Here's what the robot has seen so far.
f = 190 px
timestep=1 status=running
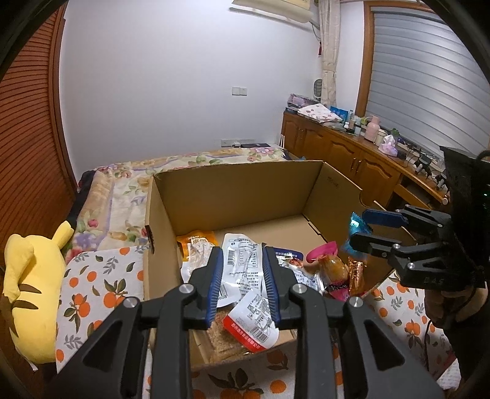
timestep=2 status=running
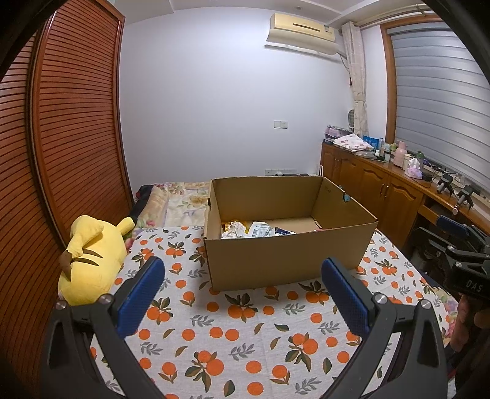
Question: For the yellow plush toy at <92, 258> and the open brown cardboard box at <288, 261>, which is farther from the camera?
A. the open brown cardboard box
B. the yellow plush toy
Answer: B

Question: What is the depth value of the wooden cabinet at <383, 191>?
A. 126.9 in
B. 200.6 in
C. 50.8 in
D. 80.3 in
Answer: C

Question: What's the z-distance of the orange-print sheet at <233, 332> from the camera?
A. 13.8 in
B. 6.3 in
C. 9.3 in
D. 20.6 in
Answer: C

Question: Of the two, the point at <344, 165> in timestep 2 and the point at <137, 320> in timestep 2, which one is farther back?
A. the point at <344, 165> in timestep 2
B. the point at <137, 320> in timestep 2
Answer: A

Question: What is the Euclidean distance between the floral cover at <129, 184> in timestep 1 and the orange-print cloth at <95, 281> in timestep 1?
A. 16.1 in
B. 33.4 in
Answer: B

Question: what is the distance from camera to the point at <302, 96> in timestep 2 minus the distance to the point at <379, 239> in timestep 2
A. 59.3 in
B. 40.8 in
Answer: A

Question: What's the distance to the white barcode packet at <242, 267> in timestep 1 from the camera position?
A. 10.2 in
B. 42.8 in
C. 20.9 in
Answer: A

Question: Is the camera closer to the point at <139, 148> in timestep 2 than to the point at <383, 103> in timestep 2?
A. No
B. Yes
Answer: A

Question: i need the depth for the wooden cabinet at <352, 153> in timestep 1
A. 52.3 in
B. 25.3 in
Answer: A

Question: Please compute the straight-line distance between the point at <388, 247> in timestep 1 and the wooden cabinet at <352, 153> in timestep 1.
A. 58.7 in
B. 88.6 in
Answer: A

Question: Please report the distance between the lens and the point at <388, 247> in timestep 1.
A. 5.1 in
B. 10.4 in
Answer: A

